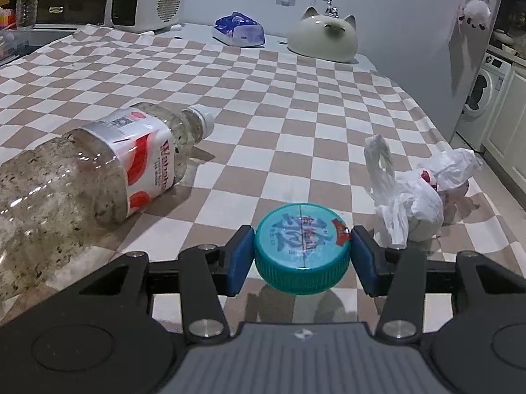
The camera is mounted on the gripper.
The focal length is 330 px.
### A gripper starting at the camera moves straight at a fixed speed. Which of the teal bottle cap at (302, 247) or the blue tissue pack at (239, 34) takes more time to reach?
the blue tissue pack

### If a portrait-mode effect kept the foreground crisp and blurred the background, which of the teal bottle cap at (302, 247) or the blue tissue pack at (239, 34) would end up blurrier?
the blue tissue pack

